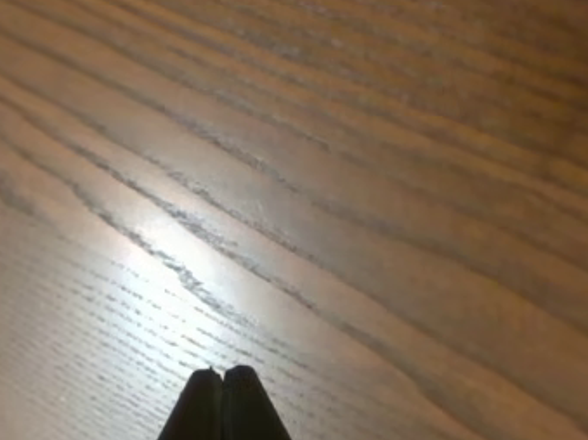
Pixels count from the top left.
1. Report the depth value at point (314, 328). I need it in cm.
19.0 centimeters
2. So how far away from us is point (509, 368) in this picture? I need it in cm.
17.8 centimeters
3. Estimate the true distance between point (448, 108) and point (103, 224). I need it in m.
0.123 meters
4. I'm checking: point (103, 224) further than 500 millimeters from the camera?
No
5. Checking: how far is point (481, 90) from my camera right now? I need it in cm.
16.0 centimeters
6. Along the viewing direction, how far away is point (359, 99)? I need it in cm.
16.8 centimeters
